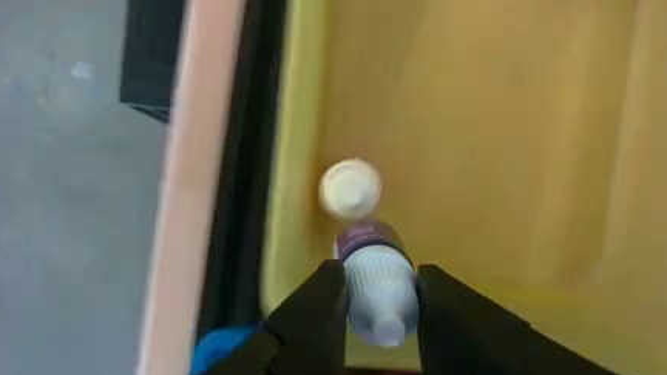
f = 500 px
**What is the distance between the spot at (17, 298) and the spot at (127, 360), measured point to point in millimetres?**
The estimated distance from the spot at (127, 360) to the spot at (17, 298) is 265 millimeters.

**What's the depth of the spot at (253, 295) in this frame in millimetres?**
The scene depth at the spot at (253, 295) is 181 millimeters.

**what's the real distance the spot at (28, 2) to the spot at (661, 300)
Use millimetres.**
As the crow flies, the spot at (28, 2) to the spot at (661, 300) is 1159 millimeters.

**What's the camera depth reading for the spot at (661, 300) in millimetres?**
The spot at (661, 300) lies at roughly 190 millimeters from the camera.

**Is the spot at (91, 266) at a shallower depth than the spot at (237, 158)?**
no

